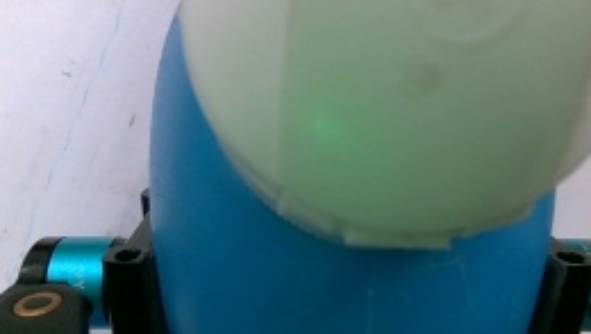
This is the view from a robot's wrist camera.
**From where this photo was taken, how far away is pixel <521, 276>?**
3.0 in

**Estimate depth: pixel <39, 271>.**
3.3 in

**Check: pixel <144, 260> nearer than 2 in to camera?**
no

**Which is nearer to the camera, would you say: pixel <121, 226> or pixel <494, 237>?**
pixel <494, 237>

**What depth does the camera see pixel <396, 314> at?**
2.7 in

